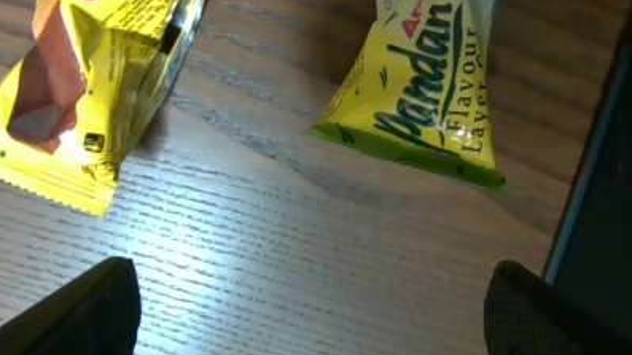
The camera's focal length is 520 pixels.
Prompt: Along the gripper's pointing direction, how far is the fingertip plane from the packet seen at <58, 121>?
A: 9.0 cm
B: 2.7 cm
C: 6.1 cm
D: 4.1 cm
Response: C

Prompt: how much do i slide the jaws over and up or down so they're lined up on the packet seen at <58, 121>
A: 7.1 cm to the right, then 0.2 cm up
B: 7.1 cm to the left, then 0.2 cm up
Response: B

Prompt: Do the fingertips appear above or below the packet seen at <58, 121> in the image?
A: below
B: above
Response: A

